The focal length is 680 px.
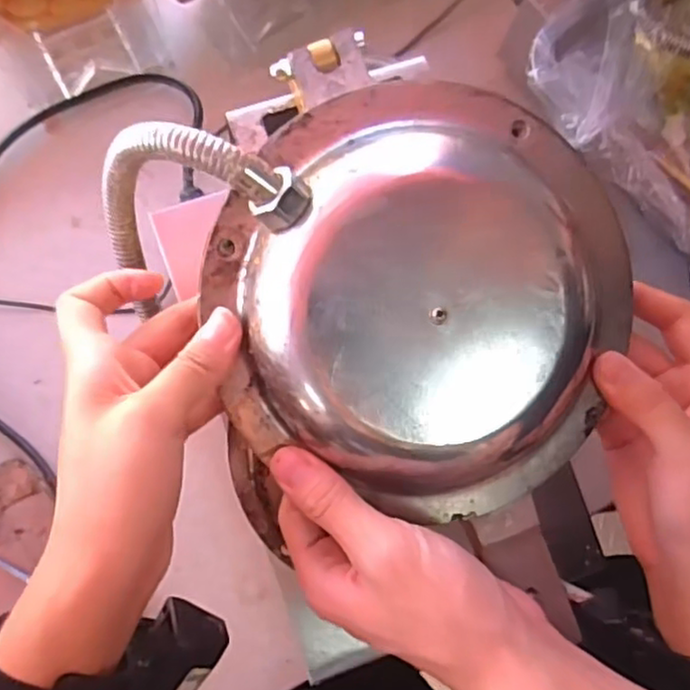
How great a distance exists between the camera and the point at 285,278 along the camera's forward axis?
0.925ft

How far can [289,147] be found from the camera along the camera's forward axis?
29.5 centimetres

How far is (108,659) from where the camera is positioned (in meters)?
0.27

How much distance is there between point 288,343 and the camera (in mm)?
280

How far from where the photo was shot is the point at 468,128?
11.94 inches

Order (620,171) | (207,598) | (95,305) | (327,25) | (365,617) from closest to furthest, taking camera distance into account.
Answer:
(365,617) → (95,305) → (620,171) → (207,598) → (327,25)

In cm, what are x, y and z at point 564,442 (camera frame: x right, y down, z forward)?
(10.2, 4.5, 31.1)

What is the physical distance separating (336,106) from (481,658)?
23.4cm

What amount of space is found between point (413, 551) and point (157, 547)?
0.349 ft

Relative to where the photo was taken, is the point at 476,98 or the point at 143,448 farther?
the point at 476,98

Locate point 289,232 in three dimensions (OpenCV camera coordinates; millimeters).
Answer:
(-22, -45, 279)

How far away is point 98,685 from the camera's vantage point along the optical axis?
0.26 m

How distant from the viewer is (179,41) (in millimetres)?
583

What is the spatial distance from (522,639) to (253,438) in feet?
0.46

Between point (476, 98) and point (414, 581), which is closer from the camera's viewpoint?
point (414, 581)

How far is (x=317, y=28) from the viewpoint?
61.6cm

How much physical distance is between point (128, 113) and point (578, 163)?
40.6cm

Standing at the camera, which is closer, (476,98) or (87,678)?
(87,678)

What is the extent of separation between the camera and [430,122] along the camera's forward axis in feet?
0.99

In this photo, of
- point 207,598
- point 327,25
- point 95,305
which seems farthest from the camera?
point 327,25

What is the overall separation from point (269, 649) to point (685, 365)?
0.39 metres

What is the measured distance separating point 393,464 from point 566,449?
85mm

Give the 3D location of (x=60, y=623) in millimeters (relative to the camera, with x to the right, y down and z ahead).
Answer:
(-105, 103, 248)
